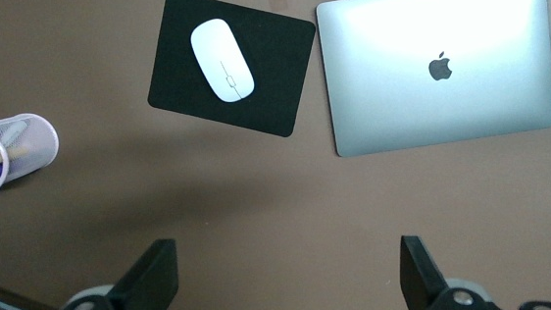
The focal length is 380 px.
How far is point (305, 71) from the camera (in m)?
0.518
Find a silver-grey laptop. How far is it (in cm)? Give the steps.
Location: (436, 64)
Endpoints: (327, 80), (549, 47)
Apparent size = √((549 − 327)² + (80 − 47)²) = 224 px
Real size ≈ 29.9 cm
Distance from the camera = focal length × real size ÷ apparent size = 380 × 29.9 ÷ 224 = 50.7 cm
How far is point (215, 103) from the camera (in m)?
0.526
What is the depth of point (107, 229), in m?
0.554
